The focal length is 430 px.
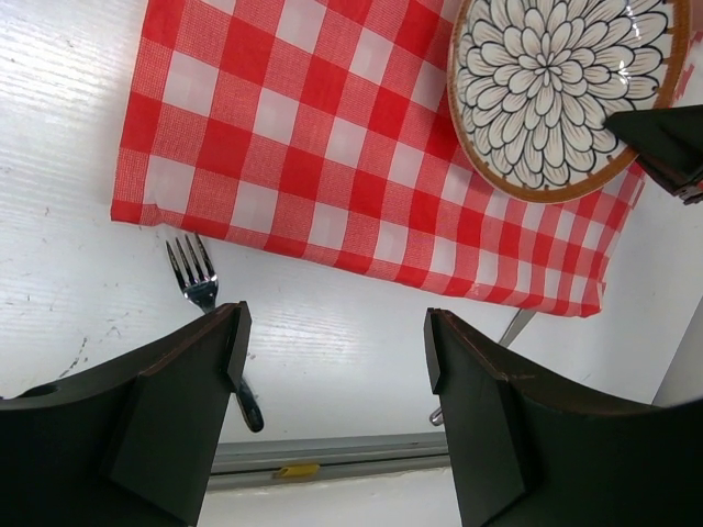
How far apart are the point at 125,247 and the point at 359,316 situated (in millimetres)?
195

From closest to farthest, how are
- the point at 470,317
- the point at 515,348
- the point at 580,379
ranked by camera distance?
1. the point at 470,317
2. the point at 515,348
3. the point at 580,379

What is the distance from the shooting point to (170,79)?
0.258m

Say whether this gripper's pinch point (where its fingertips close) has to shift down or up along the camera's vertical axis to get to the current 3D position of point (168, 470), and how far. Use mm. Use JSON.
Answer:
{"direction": "down", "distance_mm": 28}

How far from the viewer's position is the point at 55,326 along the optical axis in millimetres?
279

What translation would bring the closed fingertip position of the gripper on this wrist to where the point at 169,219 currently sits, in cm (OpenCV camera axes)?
(-10.8, -4.7, 12.1)

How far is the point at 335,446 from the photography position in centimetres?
42.5

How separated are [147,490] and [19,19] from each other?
262mm

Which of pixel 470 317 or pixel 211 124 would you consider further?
pixel 470 317

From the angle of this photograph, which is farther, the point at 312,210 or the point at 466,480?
the point at 312,210

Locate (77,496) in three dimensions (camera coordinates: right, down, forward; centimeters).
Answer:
(-4.3, 3.6, 6.7)

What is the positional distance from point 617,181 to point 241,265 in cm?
42.5

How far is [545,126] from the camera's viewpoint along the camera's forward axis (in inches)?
13.97

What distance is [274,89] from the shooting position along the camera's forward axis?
290 mm

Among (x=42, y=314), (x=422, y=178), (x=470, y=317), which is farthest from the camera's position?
(x=470, y=317)

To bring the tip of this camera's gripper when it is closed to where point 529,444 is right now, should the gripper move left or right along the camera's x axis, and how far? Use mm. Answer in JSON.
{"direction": "right", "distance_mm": 34}

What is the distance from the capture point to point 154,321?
12.08 inches

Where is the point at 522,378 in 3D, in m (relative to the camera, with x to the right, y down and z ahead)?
(0.034, 0.022, 0.085)

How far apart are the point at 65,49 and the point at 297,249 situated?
18.0cm

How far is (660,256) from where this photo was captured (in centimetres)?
58.9

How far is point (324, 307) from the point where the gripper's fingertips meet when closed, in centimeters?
21.9

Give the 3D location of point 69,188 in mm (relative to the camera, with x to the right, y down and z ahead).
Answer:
(-171, -48, 259)

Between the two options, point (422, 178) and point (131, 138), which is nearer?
point (131, 138)

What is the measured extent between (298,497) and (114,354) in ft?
0.747

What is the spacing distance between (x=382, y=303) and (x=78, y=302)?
235mm

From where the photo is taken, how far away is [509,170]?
0.351 meters

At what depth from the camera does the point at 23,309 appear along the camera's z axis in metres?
0.268
